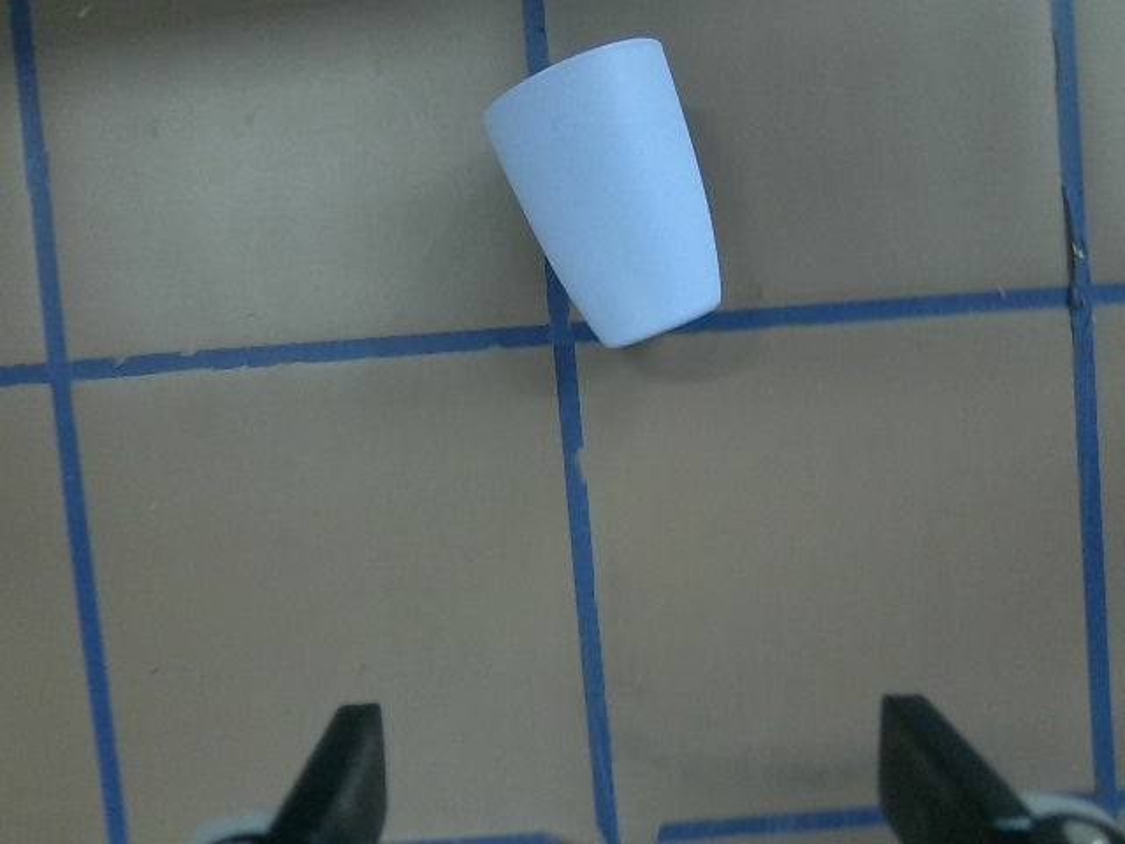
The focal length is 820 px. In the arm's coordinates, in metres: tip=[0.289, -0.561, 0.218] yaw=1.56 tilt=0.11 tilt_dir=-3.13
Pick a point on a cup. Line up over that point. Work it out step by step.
Cup: at (591, 141)
Going straight down, the gripper lands at: (595, 543)
Offset right in the image ≈ 0.000 m
Offset up in the image ≈ 0.163 m
Image right, in the arm's axes = (cos(yaw), sin(yaw)) = (cos(1.56), sin(1.56)) = (0.011, 1.000)
Image up, in the arm's axes = (-sin(yaw), cos(yaw)) = (-1.000, 0.011)
Move = offset right × image right + offset up × image up = 0.000 × (0.011, 1.000) + 0.163 × (-1.000, 0.011) = (-0.163, 0.002) m
Target = tip + move = (0.289, -0.561) + (-0.163, 0.002) = (0.126, -0.559) m
Length of the move = √((-0.163)² + 0.002²) = 0.163 m
Already lined up (within 0.02 m)? 0.163 ≥ 0.02, so no
